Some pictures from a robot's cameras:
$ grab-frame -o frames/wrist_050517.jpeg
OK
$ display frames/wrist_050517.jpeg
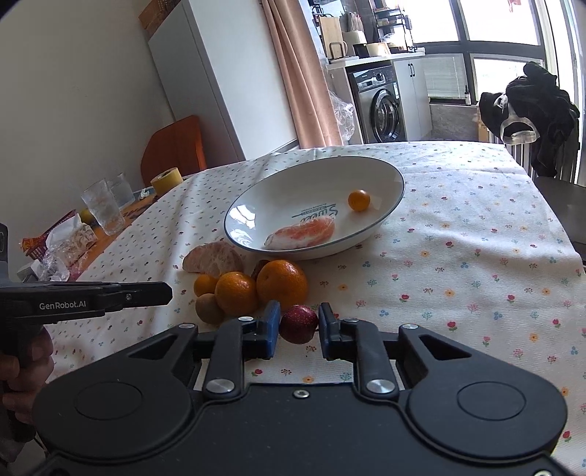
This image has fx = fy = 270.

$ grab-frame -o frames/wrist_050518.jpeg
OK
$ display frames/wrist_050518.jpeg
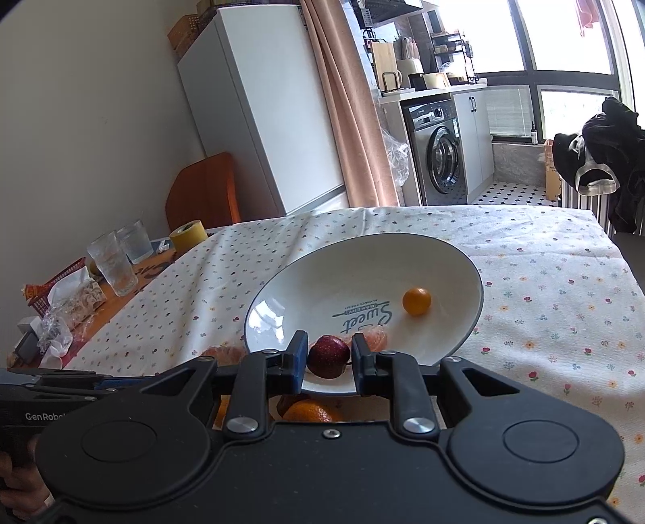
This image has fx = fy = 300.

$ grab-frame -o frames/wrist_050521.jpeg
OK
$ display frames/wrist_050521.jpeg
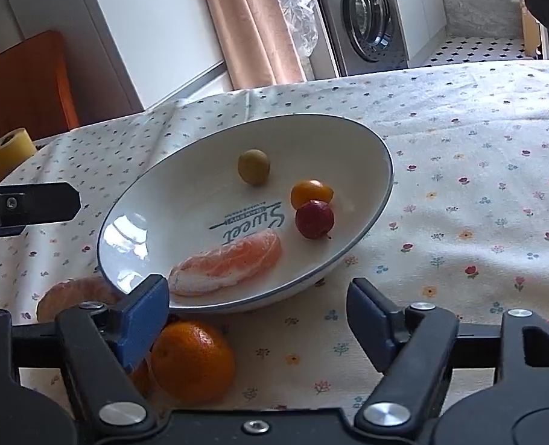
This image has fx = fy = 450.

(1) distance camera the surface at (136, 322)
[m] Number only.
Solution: 0.105
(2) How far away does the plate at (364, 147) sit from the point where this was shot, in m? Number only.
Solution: 0.307
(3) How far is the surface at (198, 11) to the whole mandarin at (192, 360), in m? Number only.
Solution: 1.188
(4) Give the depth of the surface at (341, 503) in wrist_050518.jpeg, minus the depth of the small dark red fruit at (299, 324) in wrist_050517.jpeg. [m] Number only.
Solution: -0.084
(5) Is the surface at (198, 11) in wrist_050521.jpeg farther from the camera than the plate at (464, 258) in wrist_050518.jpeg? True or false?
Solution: True.
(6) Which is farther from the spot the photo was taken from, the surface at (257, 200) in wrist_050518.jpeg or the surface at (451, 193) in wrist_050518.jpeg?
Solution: surface at (451, 193) in wrist_050518.jpeg
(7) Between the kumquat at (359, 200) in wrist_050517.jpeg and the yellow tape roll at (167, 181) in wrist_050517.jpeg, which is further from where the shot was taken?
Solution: yellow tape roll
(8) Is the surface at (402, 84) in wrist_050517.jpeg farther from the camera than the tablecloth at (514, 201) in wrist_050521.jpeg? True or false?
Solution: True.
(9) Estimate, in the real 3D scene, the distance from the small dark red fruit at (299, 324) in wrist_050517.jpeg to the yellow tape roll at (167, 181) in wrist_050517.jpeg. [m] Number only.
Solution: 0.618
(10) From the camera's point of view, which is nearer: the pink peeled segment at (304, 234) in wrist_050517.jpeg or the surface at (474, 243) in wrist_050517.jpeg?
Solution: surface at (474, 243) in wrist_050517.jpeg
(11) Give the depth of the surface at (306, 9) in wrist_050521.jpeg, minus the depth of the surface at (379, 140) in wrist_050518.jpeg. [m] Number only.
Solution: 0.201
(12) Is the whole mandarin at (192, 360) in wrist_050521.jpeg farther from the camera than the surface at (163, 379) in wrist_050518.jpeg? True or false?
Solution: True.
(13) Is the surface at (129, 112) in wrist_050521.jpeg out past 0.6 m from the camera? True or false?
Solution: True.
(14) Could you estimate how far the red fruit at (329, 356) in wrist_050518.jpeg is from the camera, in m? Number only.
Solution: 0.121
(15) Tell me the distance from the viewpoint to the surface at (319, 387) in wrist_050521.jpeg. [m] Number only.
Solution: 0.211
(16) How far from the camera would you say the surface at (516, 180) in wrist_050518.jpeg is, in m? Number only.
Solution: 2.253
